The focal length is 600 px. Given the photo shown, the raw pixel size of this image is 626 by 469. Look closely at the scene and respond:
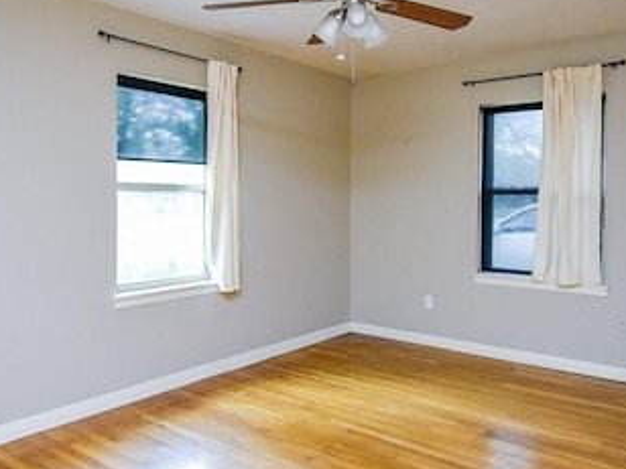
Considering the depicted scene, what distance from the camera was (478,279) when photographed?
16.9ft

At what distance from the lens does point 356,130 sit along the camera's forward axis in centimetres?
582

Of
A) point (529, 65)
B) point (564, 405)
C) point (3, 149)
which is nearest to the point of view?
point (3, 149)

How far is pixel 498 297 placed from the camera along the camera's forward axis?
5.05 metres

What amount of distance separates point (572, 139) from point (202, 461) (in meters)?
3.45

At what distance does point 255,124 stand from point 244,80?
36cm

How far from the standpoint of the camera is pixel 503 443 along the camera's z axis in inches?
132

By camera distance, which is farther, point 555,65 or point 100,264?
point 555,65

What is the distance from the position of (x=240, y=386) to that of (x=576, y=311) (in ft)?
8.55

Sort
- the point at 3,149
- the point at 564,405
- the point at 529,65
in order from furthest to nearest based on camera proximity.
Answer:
the point at 529,65
the point at 564,405
the point at 3,149

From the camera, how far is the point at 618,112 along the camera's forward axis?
4.40 metres

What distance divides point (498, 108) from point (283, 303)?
2466 millimetres

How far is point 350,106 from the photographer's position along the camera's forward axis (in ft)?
19.1

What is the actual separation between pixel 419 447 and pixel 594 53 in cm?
316

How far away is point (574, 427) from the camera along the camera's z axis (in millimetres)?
3590

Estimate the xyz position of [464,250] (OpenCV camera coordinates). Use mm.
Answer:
(1305, 131, 5213)

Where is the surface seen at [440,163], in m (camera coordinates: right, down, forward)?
(1.12, -0.64, 5.31)

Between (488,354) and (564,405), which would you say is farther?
(488,354)

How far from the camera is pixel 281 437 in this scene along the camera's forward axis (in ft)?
11.2

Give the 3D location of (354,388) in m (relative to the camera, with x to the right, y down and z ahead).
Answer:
(0.29, 1.08, 4.27)

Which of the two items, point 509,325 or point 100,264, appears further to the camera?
point 509,325

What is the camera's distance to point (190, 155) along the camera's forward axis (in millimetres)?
4305

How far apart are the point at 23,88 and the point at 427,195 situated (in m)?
3.43
